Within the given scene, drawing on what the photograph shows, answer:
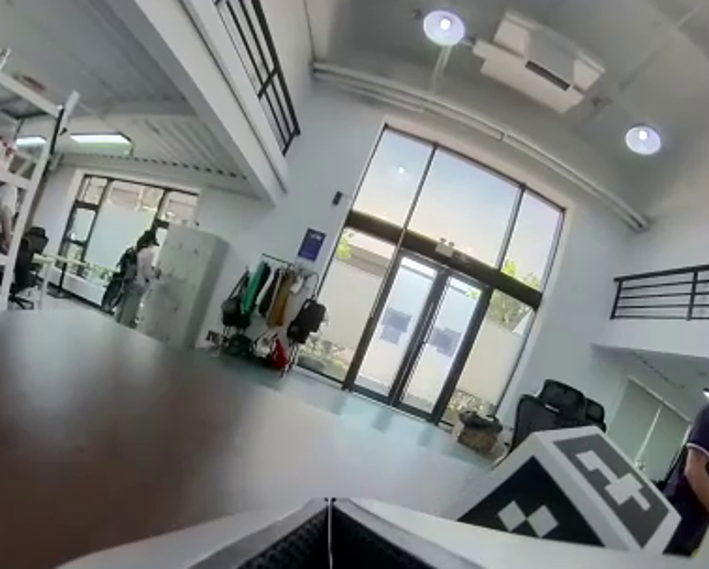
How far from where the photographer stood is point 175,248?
383.4 cm

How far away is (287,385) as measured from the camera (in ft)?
10.836

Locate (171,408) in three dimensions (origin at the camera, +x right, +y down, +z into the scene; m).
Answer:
(-0.280, 0.176, 0.350)

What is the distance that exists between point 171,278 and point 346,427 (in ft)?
13.723

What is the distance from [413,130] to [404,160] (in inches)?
23.88

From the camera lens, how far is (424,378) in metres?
4.376

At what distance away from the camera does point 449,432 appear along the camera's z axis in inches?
157.69

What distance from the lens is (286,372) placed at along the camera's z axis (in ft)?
12.806

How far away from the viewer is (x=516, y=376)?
13.654 feet

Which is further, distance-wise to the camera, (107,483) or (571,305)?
(571,305)

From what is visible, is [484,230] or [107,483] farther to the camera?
[484,230]

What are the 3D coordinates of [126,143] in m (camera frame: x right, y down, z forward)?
(-2.745, -1.955, 2.944)

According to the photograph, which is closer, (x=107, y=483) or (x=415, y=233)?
(x=107, y=483)

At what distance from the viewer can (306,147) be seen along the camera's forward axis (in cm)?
458.5

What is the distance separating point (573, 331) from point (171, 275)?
6432mm

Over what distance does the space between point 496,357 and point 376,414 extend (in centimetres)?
231.8

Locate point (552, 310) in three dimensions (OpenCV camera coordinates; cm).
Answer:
(325.5, 27.8, 425.8)

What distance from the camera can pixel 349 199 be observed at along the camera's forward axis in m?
4.460

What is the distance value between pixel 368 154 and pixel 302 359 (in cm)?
344.6

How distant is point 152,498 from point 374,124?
5.379 m

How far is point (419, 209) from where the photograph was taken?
187.01 inches
